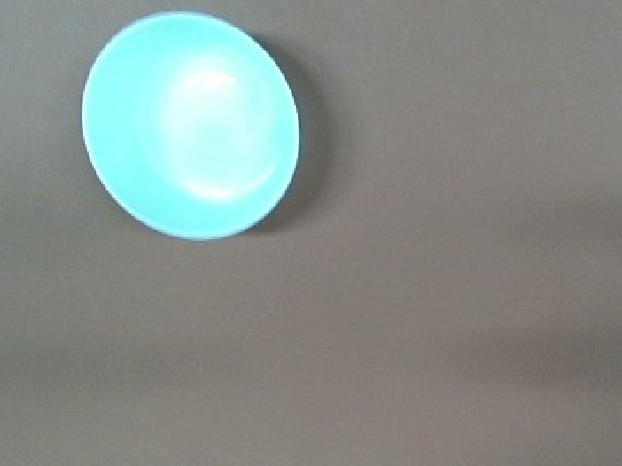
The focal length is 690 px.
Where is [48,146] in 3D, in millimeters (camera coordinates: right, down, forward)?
(-159, -52, 455)

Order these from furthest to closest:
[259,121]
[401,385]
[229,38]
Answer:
[401,385] → [259,121] → [229,38]

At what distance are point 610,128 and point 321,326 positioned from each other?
22.0cm

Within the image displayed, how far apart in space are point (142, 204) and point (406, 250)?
0.523 feet

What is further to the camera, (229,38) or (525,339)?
(525,339)

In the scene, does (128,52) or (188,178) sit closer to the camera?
(128,52)

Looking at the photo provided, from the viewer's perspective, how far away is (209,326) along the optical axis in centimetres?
46.4

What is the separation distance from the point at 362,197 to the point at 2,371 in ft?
0.91

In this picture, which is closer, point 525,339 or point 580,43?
point 580,43

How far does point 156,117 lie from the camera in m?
0.43

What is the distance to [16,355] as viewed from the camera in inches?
19.28

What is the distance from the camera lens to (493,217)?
42.1 cm

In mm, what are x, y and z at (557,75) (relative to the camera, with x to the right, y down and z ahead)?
(145, -93, 398)

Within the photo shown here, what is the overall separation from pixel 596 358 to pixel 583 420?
0.05 m

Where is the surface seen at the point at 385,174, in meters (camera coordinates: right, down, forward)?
(0.046, -0.035, 0.426)

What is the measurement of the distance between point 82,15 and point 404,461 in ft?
1.14

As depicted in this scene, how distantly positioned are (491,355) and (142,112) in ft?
0.86

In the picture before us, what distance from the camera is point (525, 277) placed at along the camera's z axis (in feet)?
1.39

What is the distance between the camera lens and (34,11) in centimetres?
43.9

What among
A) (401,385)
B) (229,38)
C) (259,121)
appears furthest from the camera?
(401,385)

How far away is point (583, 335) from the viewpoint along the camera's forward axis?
1.397 feet

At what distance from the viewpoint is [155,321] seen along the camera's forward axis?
1.540 feet

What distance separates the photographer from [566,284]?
1.382 feet
